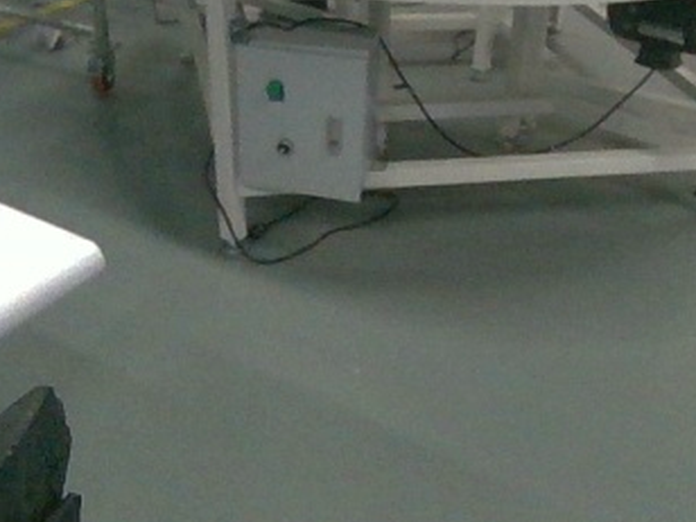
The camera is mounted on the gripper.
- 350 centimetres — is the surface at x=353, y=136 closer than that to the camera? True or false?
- true
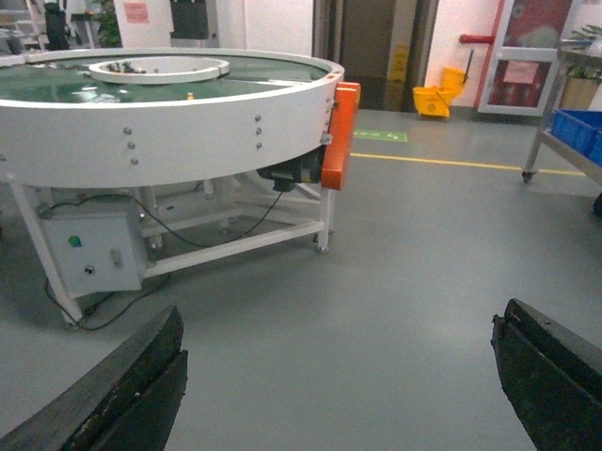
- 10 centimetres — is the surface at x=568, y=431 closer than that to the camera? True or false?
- true
